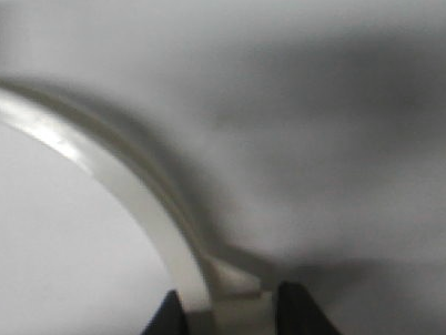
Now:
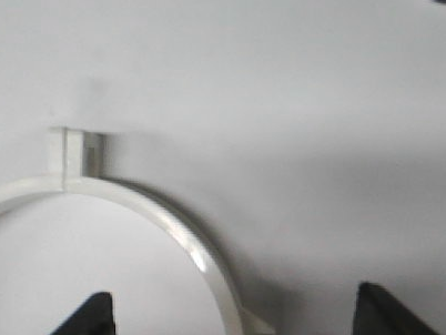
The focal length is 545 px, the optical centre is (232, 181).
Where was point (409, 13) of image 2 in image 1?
out of view
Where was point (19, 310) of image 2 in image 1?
out of view
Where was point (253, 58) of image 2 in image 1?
out of view
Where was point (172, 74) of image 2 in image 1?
out of view
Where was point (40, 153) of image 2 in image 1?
out of view
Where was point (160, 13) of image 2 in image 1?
out of view
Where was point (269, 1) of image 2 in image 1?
out of view
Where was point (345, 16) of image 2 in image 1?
out of view
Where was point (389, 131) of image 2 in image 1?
out of view
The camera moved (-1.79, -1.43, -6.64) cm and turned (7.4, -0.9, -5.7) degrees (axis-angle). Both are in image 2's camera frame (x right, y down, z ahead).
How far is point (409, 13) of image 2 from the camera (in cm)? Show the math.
Match in image 1: out of view, so can't triangulate
Depth ≈ 19.2 cm
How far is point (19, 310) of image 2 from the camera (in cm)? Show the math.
Match in image 1: out of view, so can't triangulate
Depth ≈ 19.6 cm
